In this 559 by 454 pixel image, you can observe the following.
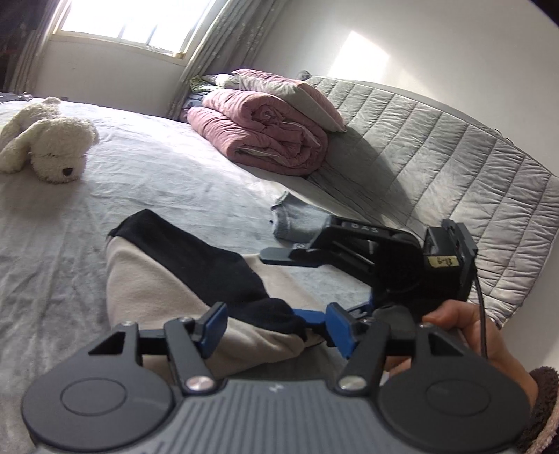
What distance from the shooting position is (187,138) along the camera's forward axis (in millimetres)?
1020

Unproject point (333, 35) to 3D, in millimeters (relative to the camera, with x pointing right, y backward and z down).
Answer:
(420, -1407, -1533)

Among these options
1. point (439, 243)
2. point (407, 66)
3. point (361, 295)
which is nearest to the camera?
point (439, 243)

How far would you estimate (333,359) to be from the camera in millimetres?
280

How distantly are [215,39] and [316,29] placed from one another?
0.89 m

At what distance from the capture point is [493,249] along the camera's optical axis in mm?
643

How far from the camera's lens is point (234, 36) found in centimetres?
182.8

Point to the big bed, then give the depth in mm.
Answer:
(147, 182), 478 mm

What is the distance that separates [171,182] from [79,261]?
0.34 meters

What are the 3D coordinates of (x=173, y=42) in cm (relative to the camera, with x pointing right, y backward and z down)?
(-97.7, -179.1, -195.3)

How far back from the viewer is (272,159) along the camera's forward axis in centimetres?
105.9

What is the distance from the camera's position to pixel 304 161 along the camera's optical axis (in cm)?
117.4

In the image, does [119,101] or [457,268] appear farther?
[119,101]

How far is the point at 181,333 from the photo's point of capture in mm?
87

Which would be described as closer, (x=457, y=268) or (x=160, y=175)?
(x=457, y=268)

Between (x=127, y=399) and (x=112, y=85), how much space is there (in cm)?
256.8

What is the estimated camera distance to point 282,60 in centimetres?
182.6

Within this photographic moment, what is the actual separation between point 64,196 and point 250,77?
47.25 inches

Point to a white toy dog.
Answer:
(45, 147)
